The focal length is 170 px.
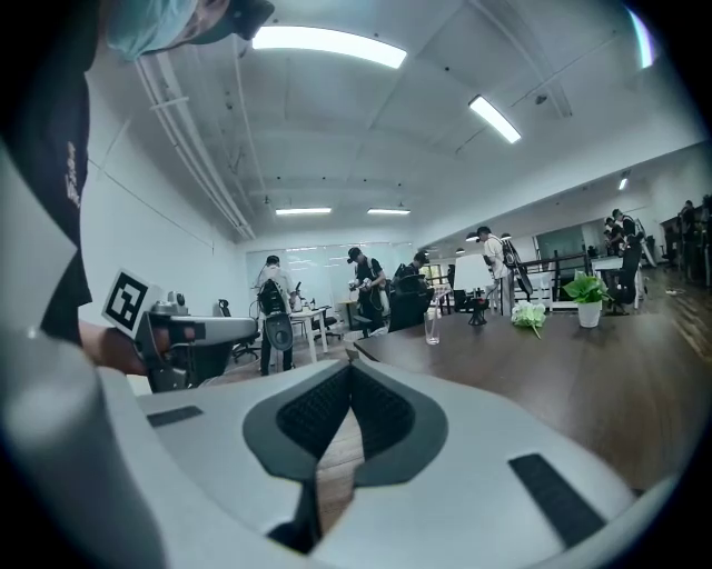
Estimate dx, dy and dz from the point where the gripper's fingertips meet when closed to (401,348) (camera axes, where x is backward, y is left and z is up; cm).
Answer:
(-57.6, -20.4, -23.7)

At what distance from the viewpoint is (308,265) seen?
460.1 centimetres

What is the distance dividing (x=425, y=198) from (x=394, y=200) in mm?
1017

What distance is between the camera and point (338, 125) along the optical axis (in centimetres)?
229.1

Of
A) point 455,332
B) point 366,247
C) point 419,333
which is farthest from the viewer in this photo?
point 366,247

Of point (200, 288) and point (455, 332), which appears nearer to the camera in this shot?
point (455, 332)

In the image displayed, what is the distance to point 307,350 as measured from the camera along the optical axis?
2.868m

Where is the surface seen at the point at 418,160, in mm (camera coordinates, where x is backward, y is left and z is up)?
(-3360, -1510, 2871)

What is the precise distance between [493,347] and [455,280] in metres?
0.454

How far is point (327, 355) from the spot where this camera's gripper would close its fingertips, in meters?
2.779

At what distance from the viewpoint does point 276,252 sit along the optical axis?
4.372 metres

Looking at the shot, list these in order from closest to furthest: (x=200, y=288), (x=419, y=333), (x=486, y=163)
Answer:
(x=419, y=333)
(x=200, y=288)
(x=486, y=163)

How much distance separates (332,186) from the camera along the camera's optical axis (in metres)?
3.956

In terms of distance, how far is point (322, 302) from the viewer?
456.0 cm

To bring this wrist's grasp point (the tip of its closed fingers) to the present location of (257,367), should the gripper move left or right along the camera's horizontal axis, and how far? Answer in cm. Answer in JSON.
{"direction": "left", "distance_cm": 160.2}

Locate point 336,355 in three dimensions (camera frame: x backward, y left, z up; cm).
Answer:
(-256.6, 30.1, -118.9)

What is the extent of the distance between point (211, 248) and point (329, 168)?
3061 mm

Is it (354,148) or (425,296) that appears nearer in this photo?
(425,296)

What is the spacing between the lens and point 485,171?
9.341ft

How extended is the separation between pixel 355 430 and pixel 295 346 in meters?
2.444

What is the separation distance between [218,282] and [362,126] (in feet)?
13.301

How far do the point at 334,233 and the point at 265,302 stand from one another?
3.445 m

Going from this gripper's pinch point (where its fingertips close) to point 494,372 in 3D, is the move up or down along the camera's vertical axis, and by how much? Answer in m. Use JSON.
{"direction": "down", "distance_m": 0.190}

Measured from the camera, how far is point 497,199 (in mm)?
2804

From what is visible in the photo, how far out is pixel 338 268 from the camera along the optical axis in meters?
4.814

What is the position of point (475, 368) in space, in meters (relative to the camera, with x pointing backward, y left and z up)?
(-0.390, -0.344, -0.250)

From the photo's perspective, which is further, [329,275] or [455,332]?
[329,275]
